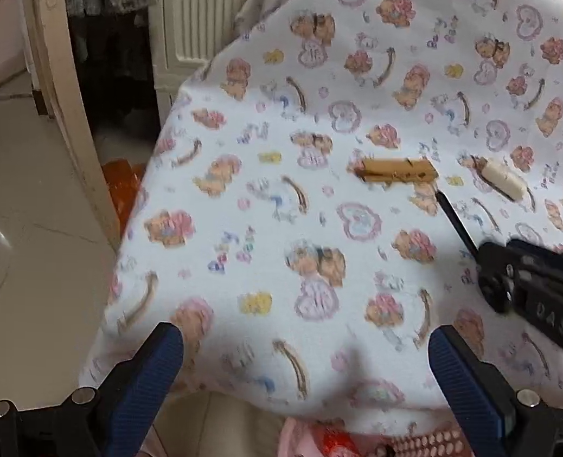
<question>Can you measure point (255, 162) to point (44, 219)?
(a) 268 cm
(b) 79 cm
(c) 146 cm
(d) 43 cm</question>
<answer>(b)</answer>
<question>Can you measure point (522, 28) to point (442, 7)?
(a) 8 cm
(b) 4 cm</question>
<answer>(a)</answer>
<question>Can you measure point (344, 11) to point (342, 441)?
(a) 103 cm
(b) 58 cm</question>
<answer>(b)</answer>
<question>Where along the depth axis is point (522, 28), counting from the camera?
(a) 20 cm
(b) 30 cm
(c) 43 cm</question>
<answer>(a)</answer>
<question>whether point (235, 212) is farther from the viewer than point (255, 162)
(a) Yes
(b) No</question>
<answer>(b)</answer>
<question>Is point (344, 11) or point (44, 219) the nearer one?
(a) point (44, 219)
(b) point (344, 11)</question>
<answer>(b)</answer>
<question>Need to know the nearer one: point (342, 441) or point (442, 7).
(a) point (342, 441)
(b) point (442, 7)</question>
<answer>(b)</answer>
